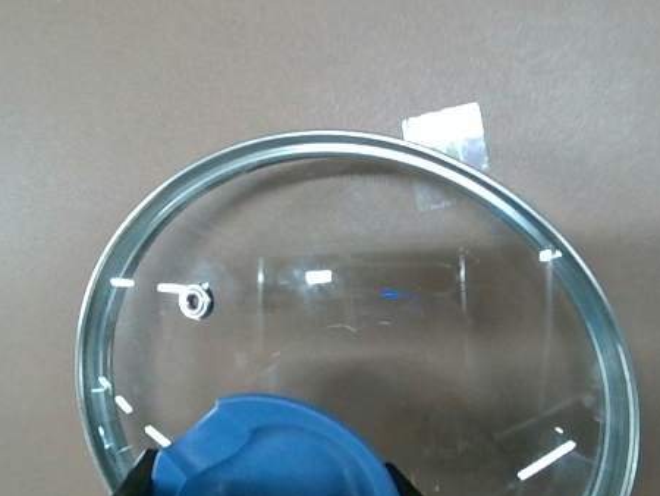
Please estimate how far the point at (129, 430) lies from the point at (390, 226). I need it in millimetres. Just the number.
123
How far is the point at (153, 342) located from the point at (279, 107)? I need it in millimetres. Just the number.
94
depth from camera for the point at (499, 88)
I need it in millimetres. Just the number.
171
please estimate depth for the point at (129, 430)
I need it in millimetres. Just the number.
207
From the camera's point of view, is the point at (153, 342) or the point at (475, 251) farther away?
point at (153, 342)
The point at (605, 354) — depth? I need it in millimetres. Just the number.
165
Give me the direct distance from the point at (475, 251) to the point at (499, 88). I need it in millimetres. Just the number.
49
